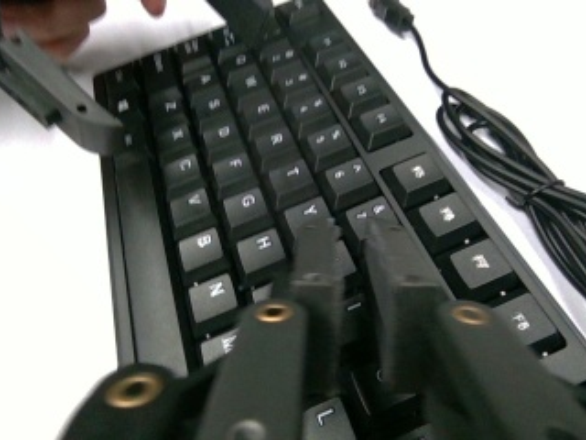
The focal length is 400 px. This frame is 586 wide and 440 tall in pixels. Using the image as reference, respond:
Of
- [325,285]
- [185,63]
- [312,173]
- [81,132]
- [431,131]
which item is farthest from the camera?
[185,63]

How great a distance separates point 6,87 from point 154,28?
0.140 m

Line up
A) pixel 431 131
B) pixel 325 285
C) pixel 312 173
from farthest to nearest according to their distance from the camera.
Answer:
pixel 431 131
pixel 312 173
pixel 325 285

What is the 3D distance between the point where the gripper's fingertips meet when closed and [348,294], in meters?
0.018

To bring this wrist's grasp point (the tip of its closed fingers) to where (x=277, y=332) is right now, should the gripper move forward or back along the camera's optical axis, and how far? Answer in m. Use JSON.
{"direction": "back", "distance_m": 0.050}

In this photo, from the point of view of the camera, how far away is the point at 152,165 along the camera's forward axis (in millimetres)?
168

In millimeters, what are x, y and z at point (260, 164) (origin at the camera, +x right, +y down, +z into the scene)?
(-12, -22, 156)

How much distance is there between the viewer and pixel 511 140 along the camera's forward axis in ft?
0.497

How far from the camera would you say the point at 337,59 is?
177 mm

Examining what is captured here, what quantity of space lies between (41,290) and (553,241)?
7.69 inches

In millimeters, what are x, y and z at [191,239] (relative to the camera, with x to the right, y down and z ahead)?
(-36, 7, 142)

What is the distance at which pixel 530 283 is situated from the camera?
113 mm

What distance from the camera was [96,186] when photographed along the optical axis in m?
0.189

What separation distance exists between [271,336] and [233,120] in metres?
0.127

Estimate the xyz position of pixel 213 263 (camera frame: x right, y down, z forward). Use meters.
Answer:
(-0.027, 0.015, 0.136)

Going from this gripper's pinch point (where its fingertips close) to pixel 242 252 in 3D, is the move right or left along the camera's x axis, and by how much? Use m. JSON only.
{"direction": "left", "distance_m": 0.030}

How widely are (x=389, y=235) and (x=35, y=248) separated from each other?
16.0cm

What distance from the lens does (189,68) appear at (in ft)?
0.643

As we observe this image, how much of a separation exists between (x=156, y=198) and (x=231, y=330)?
0.065 meters

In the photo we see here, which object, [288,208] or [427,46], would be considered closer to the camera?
[288,208]

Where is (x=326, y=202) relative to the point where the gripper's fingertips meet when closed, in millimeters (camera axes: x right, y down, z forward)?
(-1, -13, 34)

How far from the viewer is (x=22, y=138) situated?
0.216m

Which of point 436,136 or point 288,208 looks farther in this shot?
point 436,136

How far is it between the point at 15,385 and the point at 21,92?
0.101 meters

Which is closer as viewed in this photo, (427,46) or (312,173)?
(312,173)

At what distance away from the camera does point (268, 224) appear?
139 mm

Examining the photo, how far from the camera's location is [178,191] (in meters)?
0.156
